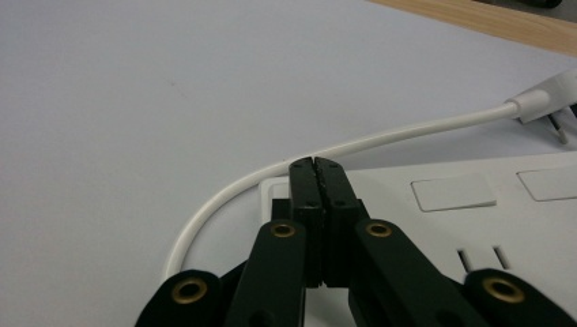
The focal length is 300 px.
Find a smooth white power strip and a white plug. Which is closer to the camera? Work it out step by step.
Smooth white power strip: at (483, 213), depth ~ 11.0 cm
White plug: at (551, 96), depth ~ 14.7 cm
Depths: 11.0 < 14.7
Closer: smooth white power strip
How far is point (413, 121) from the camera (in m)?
0.173
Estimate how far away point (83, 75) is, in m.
0.217
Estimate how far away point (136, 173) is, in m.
0.160
